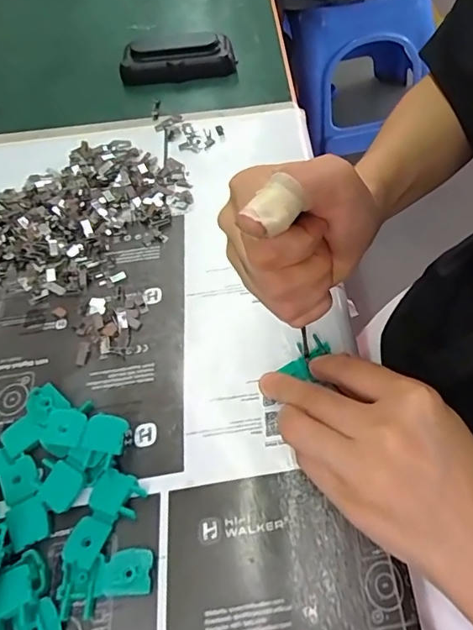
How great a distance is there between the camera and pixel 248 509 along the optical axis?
278 millimetres

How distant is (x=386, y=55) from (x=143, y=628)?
157.0 centimetres

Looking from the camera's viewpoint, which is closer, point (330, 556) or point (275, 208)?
point (275, 208)

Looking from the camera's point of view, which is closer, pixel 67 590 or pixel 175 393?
pixel 67 590

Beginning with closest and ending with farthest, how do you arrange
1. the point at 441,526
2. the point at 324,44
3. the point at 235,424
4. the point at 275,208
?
the point at 275,208
the point at 441,526
the point at 235,424
the point at 324,44

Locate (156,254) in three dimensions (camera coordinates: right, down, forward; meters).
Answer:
(-0.056, -0.046, 0.368)

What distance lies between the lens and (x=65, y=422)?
29.9cm

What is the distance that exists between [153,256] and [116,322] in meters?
0.057

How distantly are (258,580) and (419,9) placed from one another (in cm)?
110.7

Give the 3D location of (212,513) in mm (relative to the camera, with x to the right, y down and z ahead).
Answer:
(-10, 98, 281)

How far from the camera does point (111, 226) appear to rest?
379 mm

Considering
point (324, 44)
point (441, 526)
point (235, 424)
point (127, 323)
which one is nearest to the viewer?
point (441, 526)

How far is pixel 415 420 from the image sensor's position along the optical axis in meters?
0.217

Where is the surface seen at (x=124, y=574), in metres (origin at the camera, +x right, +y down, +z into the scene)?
(-0.050, 0.118, 0.269)

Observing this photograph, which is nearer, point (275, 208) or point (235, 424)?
point (275, 208)

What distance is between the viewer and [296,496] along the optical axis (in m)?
0.276

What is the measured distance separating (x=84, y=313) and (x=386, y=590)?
0.235 m

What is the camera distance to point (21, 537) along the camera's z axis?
11.31 inches

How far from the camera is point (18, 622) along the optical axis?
0.869 ft

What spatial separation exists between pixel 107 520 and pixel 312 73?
1.004m

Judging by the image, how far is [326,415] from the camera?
9.59 inches

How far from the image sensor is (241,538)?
27.2 centimetres

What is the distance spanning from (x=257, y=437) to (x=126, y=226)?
0.184 meters
